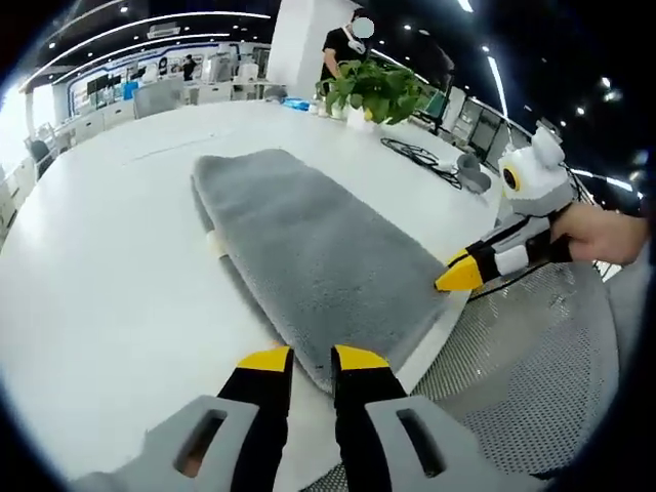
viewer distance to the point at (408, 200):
376 millimeters
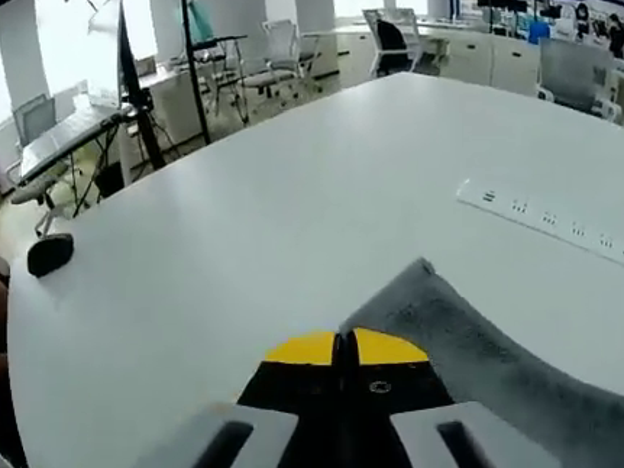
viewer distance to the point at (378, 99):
677 millimeters
